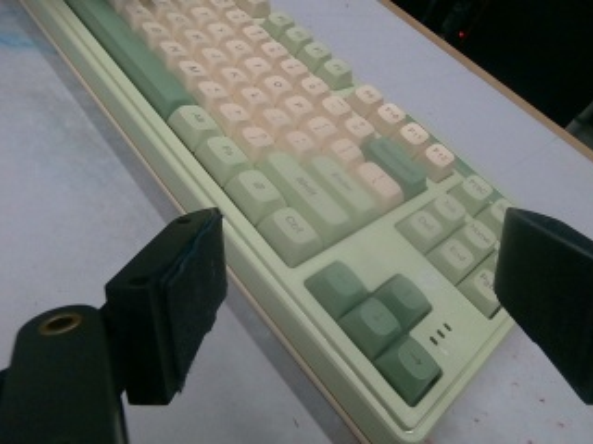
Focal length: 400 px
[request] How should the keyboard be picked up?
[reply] Grip it gently by the edges of its case, without pressing or prying the keys.
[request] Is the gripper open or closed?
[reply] It's open
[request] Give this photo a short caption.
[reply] Green and cream keyboard beneath a robot gripper
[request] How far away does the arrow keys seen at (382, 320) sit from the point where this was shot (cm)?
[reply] 14.2 cm
